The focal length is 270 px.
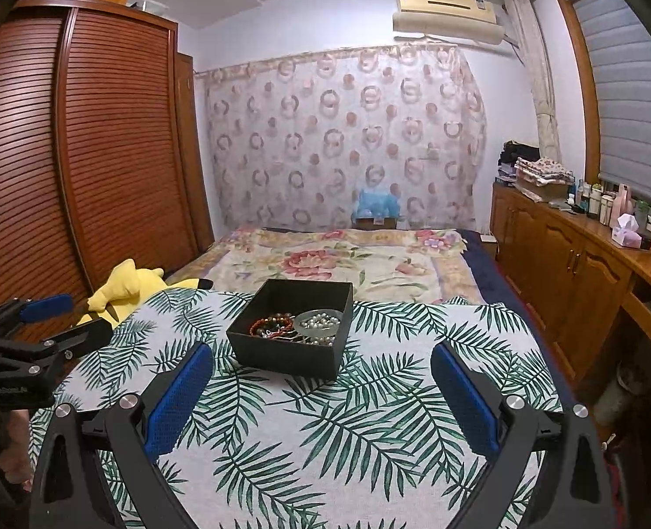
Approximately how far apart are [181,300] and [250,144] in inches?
76.78

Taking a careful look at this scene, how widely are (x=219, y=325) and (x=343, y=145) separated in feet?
6.244

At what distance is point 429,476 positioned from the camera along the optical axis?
0.168 metres

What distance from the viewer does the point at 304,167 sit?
208.3 cm

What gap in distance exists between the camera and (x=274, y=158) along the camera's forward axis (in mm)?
2084

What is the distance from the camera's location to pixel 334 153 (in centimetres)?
200.3

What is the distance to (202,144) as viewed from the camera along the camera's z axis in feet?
6.920

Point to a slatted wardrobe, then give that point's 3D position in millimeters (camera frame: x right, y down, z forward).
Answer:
(104, 149), at (-884, -469, 741)

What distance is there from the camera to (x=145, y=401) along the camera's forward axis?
64 millimetres

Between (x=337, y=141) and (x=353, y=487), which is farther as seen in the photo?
(x=337, y=141)

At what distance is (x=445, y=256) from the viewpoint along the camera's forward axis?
47.06 inches

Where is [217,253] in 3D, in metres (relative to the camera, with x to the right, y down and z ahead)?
(-0.557, -0.056, 1.327)

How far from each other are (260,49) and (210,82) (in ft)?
1.729

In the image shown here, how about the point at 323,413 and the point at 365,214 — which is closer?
the point at 323,413

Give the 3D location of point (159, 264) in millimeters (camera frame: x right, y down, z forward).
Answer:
(-806, -3, 1140)

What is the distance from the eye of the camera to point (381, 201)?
2.047 metres

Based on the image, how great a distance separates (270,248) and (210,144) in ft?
4.623

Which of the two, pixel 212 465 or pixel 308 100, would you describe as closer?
pixel 212 465
